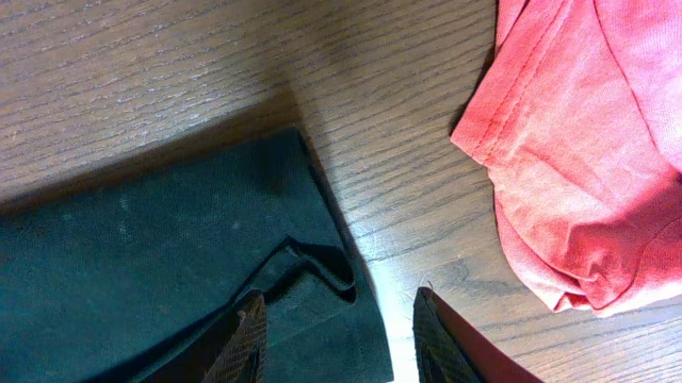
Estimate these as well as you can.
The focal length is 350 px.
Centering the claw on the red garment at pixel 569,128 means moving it 10.8 centimeters to the right and 3.1 centimeters up.
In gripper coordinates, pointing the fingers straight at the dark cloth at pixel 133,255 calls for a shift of 9.4 centimeters to the left and 2.2 centimeters down.
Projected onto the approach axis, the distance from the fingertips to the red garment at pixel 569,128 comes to 8.7 centimeters.
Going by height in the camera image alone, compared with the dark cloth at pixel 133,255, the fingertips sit lower.
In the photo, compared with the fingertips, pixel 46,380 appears lower.
